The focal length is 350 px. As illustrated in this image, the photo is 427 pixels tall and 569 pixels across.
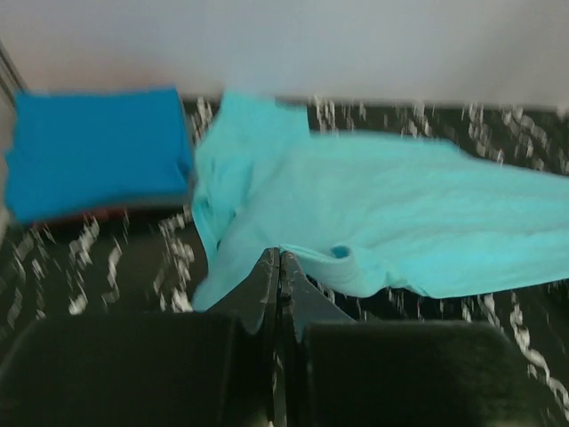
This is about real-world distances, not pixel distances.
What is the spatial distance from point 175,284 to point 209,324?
45.5 centimetres

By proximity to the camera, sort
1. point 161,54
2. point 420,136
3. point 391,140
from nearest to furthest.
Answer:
point 161,54 → point 391,140 → point 420,136

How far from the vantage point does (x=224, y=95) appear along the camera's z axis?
66.0 cm

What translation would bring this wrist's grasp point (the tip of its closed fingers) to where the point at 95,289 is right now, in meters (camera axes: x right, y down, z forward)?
(-0.241, 0.074, 0.290)

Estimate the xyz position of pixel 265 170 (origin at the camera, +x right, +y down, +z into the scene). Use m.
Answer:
(-0.034, -0.078, 0.581)

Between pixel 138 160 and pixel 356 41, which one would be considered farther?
pixel 356 41

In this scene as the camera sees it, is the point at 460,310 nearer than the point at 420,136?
Yes

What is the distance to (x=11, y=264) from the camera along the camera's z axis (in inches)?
17.37

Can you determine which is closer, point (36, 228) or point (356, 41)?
point (36, 228)

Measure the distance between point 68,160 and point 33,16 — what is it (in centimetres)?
22.7

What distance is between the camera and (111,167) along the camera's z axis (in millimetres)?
471

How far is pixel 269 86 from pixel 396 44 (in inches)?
9.67

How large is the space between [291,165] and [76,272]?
13.85 inches

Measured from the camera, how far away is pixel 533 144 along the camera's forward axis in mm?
735

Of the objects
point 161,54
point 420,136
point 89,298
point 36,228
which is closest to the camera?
point 89,298

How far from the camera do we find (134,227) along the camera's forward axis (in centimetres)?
49.5

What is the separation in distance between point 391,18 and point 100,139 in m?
0.509

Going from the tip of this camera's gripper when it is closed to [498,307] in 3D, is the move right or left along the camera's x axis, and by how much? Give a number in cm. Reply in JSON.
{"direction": "right", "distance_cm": 31.7}

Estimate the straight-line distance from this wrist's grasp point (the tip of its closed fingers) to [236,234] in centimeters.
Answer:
35.4

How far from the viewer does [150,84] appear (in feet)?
2.055

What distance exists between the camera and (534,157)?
0.713 m

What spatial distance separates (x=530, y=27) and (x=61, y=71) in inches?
33.09

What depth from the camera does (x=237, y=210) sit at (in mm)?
532

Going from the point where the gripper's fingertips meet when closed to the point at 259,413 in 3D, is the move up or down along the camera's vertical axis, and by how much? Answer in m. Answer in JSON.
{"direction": "down", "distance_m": 0.019}

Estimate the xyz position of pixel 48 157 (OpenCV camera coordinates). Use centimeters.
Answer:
(-32.9, -8.3, 47.5)

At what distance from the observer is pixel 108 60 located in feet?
1.884

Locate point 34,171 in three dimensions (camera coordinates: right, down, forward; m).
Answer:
(-0.339, -0.061, 0.462)
